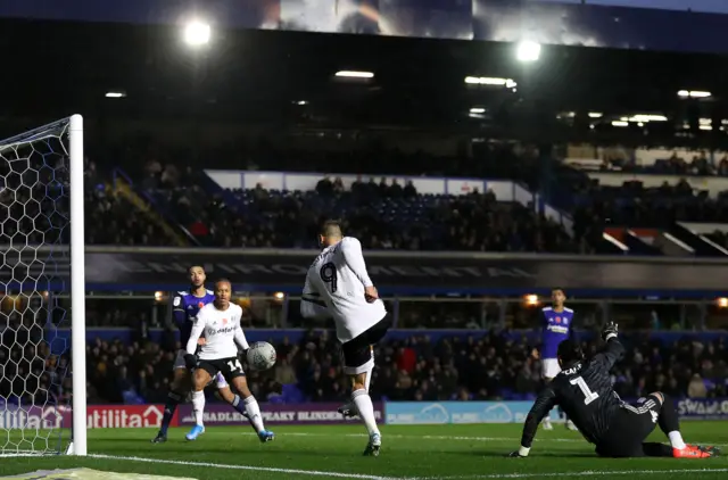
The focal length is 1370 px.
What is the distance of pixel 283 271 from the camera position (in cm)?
3425

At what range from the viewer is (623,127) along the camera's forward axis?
144 ft

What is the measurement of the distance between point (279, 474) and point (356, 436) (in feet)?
29.5

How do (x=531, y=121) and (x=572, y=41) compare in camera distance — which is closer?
(x=572, y=41)

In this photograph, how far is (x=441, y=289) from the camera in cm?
3594

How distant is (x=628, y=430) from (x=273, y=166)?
26013 mm

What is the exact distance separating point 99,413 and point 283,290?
8762 millimetres

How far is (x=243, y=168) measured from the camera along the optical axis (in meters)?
37.4

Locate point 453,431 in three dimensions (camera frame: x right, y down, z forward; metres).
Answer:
(1.51, 3.23, 23.17)

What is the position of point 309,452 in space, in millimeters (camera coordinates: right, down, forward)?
(-548, 2151, 13930)

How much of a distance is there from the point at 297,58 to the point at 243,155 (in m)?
5.77

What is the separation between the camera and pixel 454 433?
859 inches

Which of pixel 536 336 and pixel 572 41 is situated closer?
pixel 572 41

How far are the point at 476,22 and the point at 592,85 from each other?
28.6 feet

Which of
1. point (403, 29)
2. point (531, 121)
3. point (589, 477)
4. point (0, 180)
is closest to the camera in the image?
point (589, 477)

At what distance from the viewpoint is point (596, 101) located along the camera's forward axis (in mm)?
39531

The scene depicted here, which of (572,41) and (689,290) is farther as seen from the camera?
(689,290)

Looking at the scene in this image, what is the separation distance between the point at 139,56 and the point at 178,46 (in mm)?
1566

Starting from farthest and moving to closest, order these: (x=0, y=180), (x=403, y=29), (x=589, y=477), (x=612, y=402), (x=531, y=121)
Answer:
(x=531, y=121) > (x=0, y=180) > (x=403, y=29) > (x=612, y=402) > (x=589, y=477)

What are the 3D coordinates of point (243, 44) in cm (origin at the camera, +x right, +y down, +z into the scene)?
(-270, -438, 3088)

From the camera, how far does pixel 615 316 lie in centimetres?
3816

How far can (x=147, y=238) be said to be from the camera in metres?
33.1

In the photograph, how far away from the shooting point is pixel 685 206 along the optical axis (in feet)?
133
